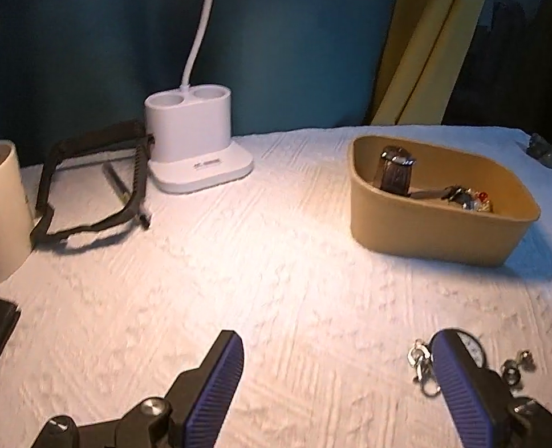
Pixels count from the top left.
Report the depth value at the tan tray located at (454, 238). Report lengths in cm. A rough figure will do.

24 cm

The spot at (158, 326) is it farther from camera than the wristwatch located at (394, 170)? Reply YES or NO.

NO

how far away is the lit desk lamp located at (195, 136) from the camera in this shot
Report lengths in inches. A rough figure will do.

14 in

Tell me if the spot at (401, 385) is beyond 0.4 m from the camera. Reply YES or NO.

NO

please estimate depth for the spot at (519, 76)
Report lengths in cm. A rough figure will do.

94 cm

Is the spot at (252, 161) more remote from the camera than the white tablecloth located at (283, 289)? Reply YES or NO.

YES

